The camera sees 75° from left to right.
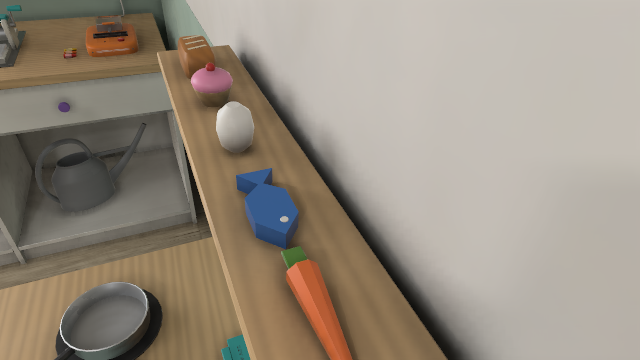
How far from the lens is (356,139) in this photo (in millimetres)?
311

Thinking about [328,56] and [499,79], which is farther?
[328,56]

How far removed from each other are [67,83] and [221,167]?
46.63 inches

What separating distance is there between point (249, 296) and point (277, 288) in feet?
0.059

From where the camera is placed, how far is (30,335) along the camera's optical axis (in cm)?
62.2

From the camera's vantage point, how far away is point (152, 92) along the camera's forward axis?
140.0cm

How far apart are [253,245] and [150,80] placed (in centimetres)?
125.6

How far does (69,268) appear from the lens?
62.83 inches

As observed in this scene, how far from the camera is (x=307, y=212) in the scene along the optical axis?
0.321m

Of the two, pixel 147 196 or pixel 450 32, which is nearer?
pixel 450 32

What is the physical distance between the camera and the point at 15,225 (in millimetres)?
1578

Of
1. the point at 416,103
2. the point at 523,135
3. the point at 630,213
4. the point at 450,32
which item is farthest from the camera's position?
the point at 416,103

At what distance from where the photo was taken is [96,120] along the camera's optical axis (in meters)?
1.399

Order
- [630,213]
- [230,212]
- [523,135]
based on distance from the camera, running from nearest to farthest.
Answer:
[630,213]
[523,135]
[230,212]

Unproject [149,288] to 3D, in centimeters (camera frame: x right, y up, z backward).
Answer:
(-28.6, -18.2, -69.8)

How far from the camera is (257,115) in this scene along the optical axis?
1.440 ft

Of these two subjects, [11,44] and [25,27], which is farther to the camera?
[25,27]

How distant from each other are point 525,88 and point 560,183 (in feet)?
0.128

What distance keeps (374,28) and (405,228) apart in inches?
5.02

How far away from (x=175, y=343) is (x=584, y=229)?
1.995 ft

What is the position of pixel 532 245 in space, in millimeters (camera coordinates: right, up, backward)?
(90, -28, -176)

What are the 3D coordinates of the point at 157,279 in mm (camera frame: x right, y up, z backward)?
(-279, -171, -714)

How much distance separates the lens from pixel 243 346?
59.9 cm
